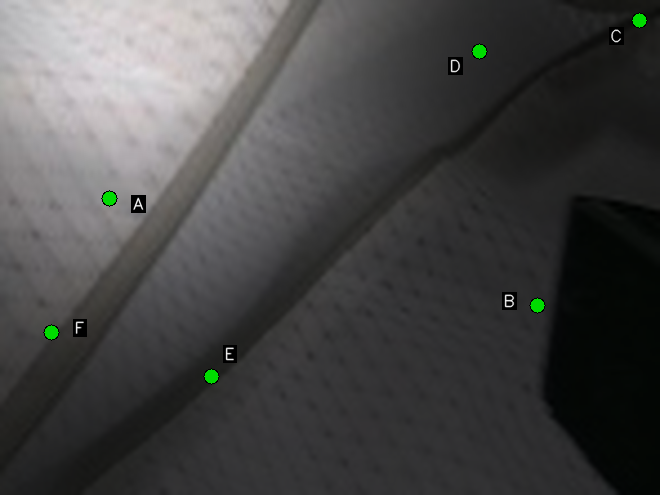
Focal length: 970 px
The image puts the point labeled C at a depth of 40.0 centimeters.
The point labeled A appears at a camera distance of 16.5 centimeters.
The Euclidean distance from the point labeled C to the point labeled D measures 7.8 centimeters.
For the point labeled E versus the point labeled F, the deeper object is the point labeled E.
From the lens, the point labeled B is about 27.8 centimeters away.
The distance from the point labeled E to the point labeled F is 6.9 centimeters.
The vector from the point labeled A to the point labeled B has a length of 14.8 centimeters.
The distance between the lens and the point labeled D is 35.9 centimeters.
